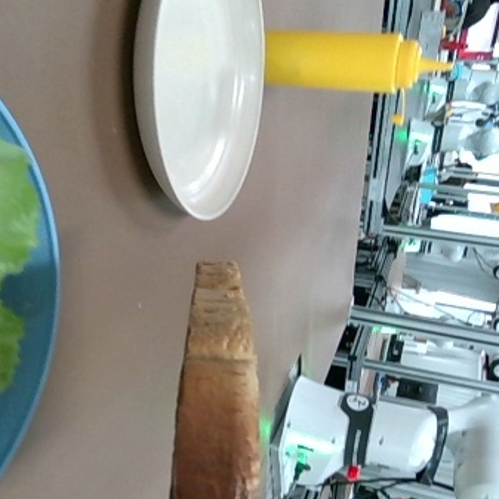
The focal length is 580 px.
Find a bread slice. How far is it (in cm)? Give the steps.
Position in the image: (215, 464)
Edge pixels: (177, 419), (258, 425)
Size in pixels = √((258 - 177)² + (425 - 419)²) = 81 px
Real size ≈ 1.6 cm
Depth = focal length · real size / size in pixels = 580 · 1.6 / 81 = 11.5 cm
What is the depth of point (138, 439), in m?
0.455
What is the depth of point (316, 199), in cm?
94.4
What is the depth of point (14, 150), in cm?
22.1
